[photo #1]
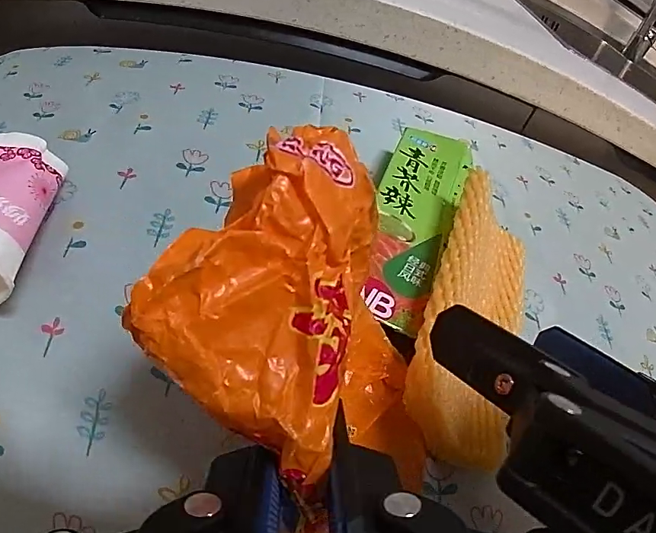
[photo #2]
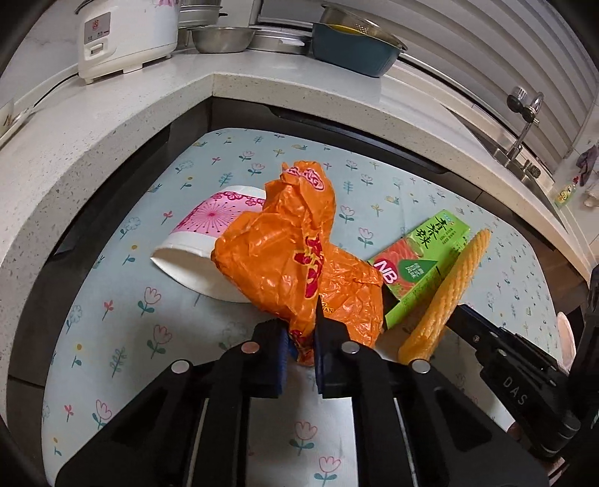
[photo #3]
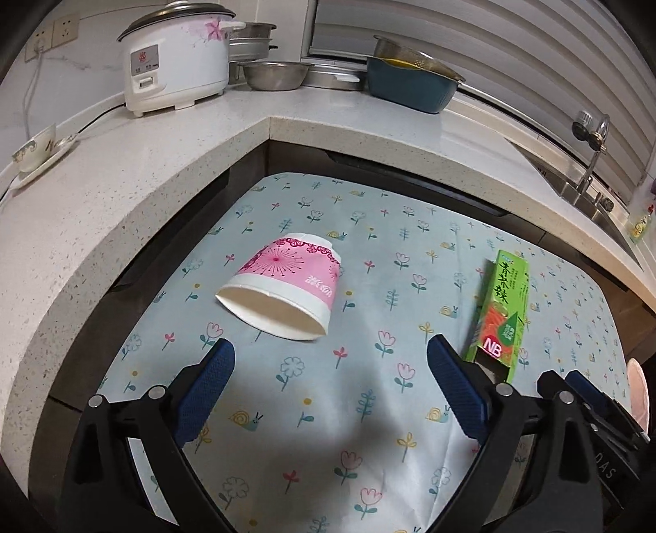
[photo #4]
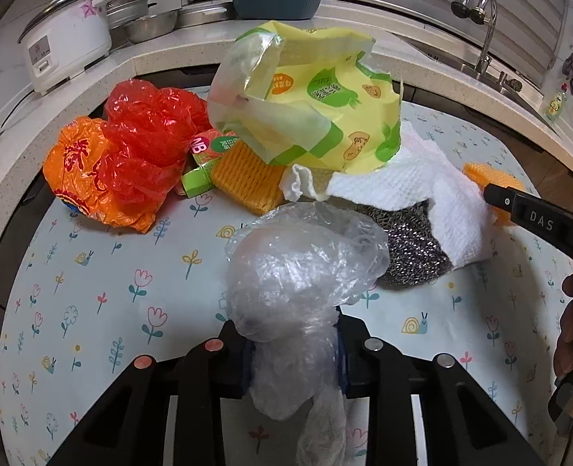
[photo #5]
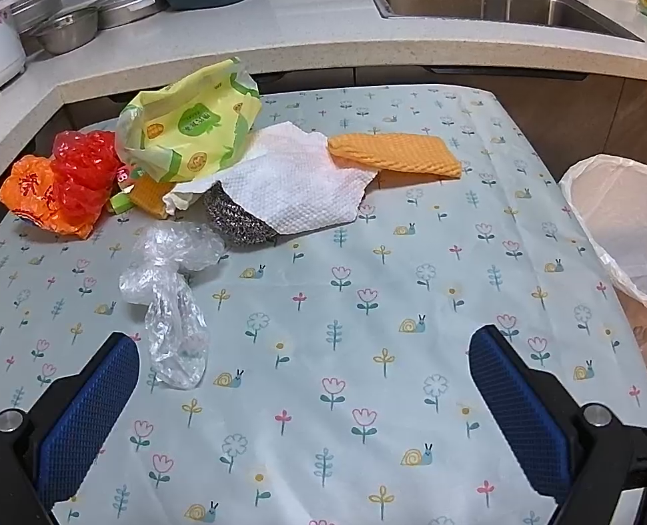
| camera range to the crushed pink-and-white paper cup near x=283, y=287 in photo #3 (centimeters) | 17 |
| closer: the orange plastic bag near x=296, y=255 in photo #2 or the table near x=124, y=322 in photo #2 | orange plastic bag |
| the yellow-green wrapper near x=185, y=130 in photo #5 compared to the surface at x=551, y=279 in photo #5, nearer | surface at x=551, y=279 in photo #5 |
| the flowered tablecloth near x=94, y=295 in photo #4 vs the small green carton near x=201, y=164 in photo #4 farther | small green carton |
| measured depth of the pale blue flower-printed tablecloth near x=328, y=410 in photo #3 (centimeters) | 15 |
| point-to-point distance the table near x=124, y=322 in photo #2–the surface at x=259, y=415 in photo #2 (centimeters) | 11 |
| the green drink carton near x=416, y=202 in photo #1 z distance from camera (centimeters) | 23 |
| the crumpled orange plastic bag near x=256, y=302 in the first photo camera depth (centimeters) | 9 |
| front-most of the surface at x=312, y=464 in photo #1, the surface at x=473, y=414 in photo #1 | surface at x=312, y=464 in photo #1 |
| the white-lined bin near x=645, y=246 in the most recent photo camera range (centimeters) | 46 |
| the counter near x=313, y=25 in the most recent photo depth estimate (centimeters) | 58 |
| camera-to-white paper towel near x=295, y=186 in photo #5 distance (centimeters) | 35 |
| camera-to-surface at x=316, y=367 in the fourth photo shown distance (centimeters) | 8 |
